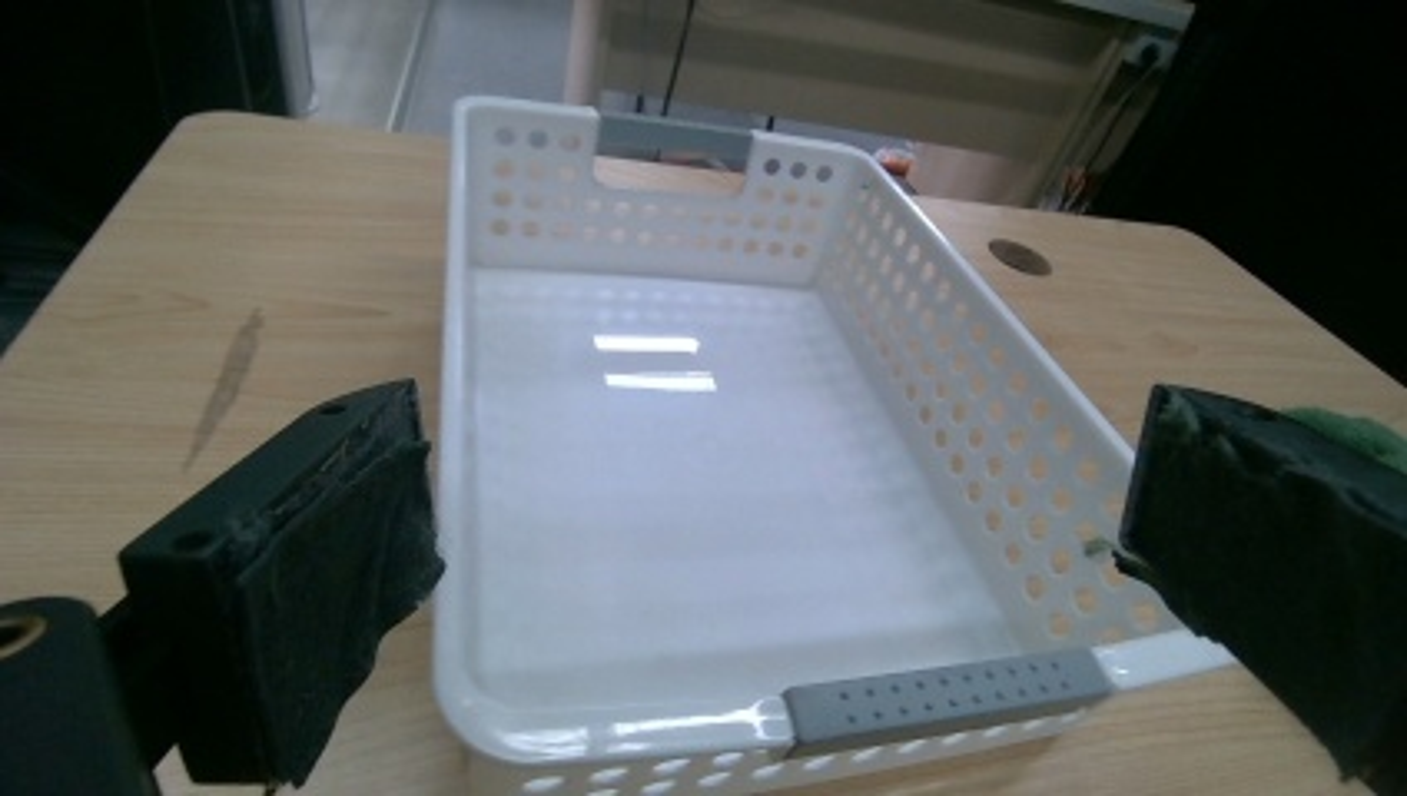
- the grey handle strip measured width: 0.6 in
- the grey handle strip z distance from camera: 6.6 in
